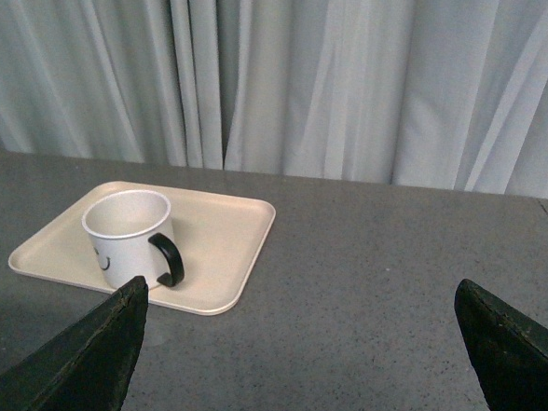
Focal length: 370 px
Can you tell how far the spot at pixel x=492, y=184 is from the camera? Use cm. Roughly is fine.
59 cm

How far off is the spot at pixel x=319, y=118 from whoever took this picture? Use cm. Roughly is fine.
59 cm

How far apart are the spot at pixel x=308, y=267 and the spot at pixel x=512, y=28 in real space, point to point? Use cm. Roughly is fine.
39 cm

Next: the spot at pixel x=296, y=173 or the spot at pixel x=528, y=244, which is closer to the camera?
the spot at pixel x=528, y=244

